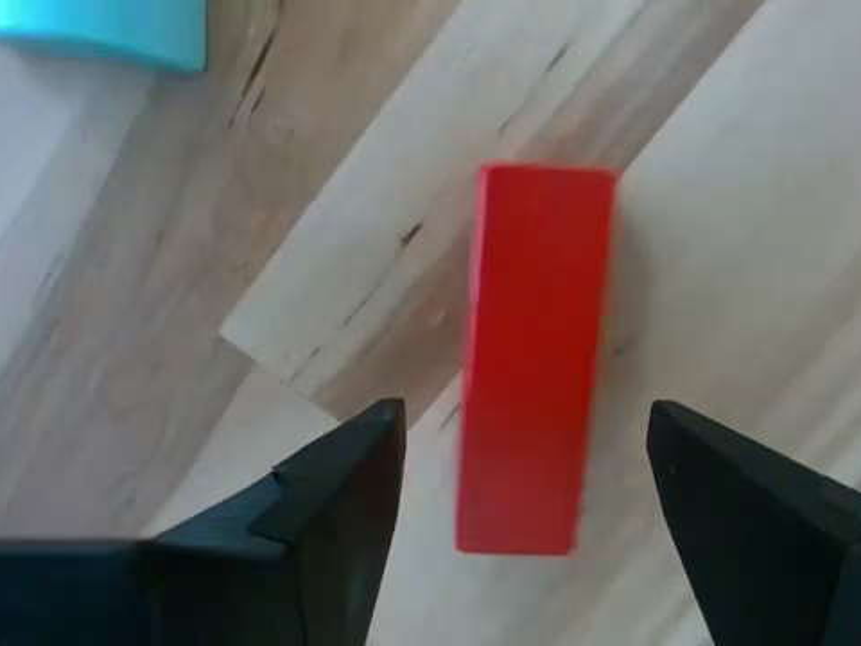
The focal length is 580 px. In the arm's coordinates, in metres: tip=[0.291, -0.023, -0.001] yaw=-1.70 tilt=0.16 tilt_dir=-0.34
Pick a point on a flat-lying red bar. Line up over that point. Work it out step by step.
Flat-lying red bar: pixel (535, 350)
Going straight down, the gripper lands at: (538, 430)
Error right in the image ≈ 0.000 m
Error up in the image ≈ 0.016 m
Image right, in the arm's axes = (cos(yaw), sin(yaw)) = (cos(-1.70), sin(-1.70)) = (-0.129, -0.992)
Image up, in the arm's axes = (-sin(yaw), cos(yaw)) = (0.992, -0.129)
Move = error right × image right + error up × image up = 0.000 × (-0.129, -0.992) + 0.016 × (0.992, -0.129) = (0.016, -0.002) m
New position = tip + move = (0.291, -0.023) + (0.016, -0.002) = (0.307, -0.025) m
Length of the move = √(0.016² + (-0.002)²) = 0.016 m
Lined up before moving (within 0.02 m)? 0.016 < 0.02, so yes
